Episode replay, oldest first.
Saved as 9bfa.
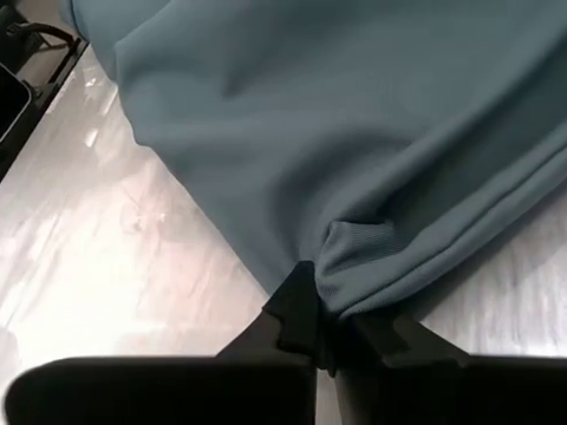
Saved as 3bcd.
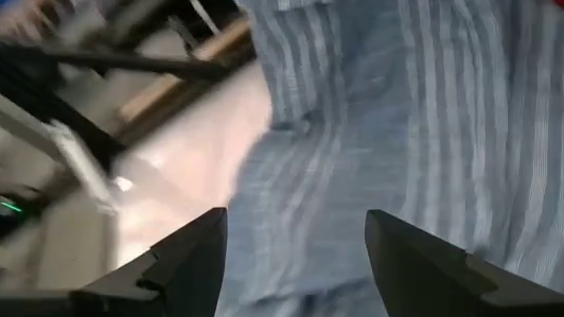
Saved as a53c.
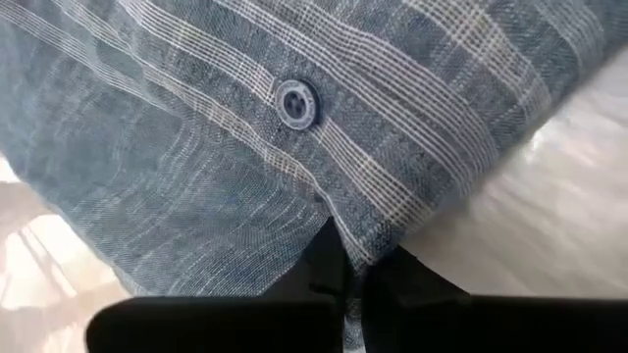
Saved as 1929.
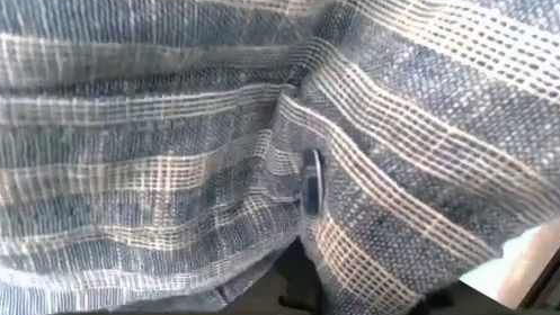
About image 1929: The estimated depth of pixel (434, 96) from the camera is 0.058 meters.
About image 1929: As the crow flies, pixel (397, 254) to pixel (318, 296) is 0.016 meters.
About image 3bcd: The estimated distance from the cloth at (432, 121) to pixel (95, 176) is 0.471 meters.
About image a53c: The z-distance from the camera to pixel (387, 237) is 0.083 meters.
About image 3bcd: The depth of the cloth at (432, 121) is 0.303 meters.
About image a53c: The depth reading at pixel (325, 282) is 0.066 meters.
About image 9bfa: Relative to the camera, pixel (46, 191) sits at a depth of 0.188 meters.
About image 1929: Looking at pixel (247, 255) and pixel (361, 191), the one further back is pixel (247, 255).
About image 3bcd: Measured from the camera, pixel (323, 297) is 0.271 meters away.
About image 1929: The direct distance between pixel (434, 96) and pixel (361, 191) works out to 0.020 meters.
